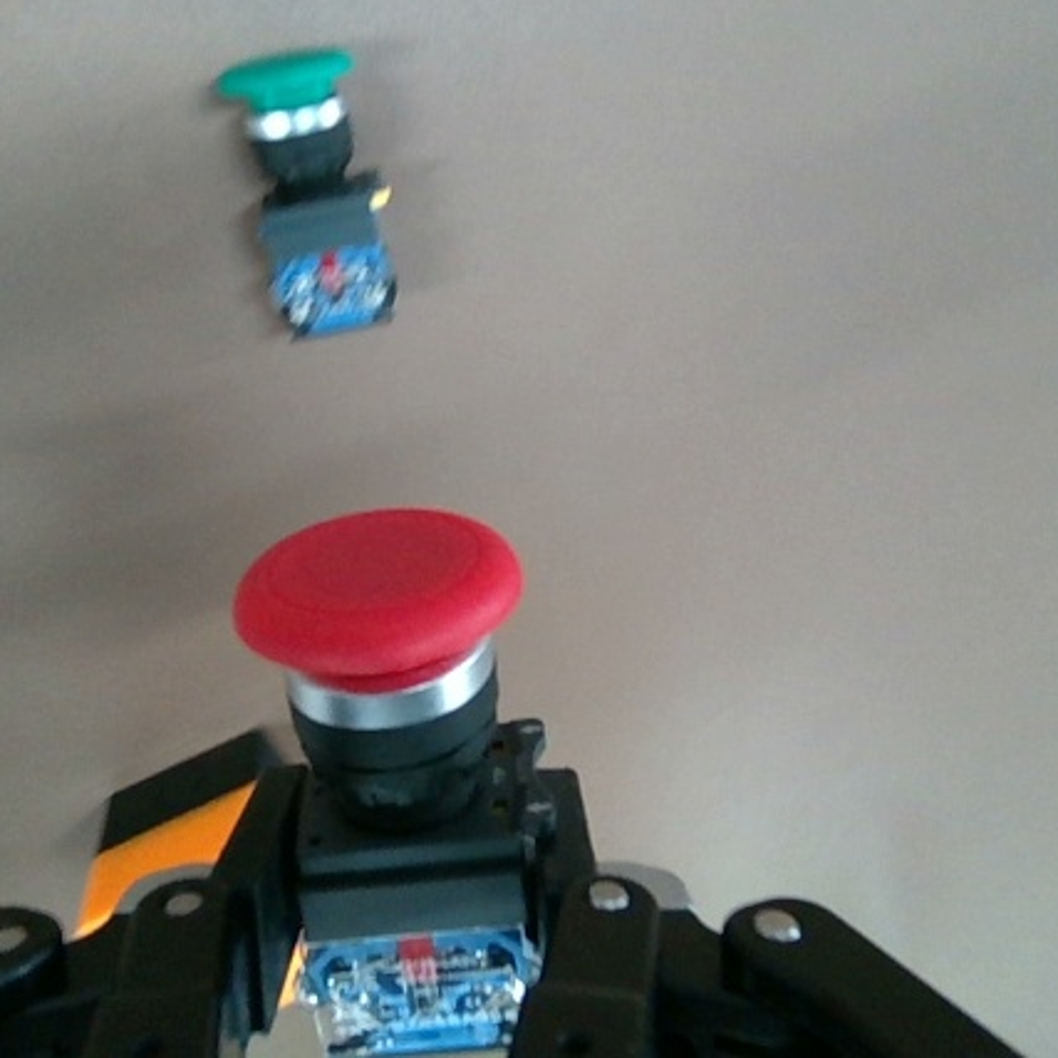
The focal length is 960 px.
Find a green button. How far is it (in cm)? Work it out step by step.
Location: (303, 78)
Opposite edges: (222, 92), (349, 71)
Apparent size = sqrt((349 - 222)^2 + (92 - 71)^2) = 129 px
True size ≈ 3.6 cm
Depth = focal length * true size / apparent size = 960 * 3.6 / 129 = 26.8 cm
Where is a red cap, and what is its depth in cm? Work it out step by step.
Location: (372, 600)
Opposite edges: (233, 615), (522, 588)
Apparent size = sqrt((522 - 233)^2 + (615 - 588)^2) = 290 px
True size ≈ 4.0 cm
Depth = focal length * true size / apparent size = 960 * 4.0 / 290 = 13.2 cm
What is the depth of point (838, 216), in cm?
33.6
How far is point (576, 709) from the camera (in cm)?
41.3
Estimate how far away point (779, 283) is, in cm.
34.4
